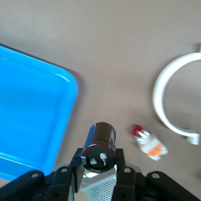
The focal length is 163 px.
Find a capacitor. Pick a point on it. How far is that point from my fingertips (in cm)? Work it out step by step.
Where the fingertips would meet: pixel (99, 163), depth ≈ 16.4 cm
Capacitor: pixel (99, 146), depth ≈ 13.1 cm
Forward = object depth - fingertip depth = 13.1 - 16.4 = -3.3 cm
Right of the fingertips ≈ 0.2 cm
Down from the fingertips ≈ -2.6 cm
Total distance = √(forward² + right² + down²) = √((-3.3)² + 0.2² + (-2.6)²) = 4.2 cm
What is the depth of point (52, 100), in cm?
32.6
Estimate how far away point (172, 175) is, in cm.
37.9
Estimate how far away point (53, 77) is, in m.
0.31
